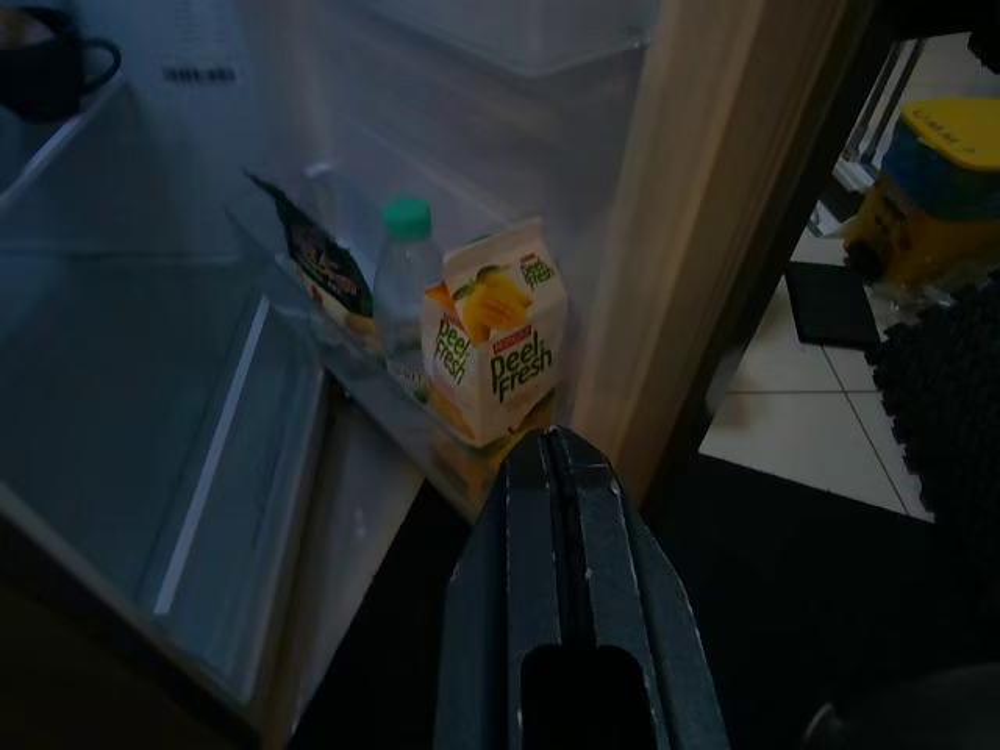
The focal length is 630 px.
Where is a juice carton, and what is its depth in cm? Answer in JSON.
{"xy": [494, 316], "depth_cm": 32.4}
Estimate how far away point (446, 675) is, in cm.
7.0
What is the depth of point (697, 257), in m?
0.29
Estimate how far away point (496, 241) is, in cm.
32.4
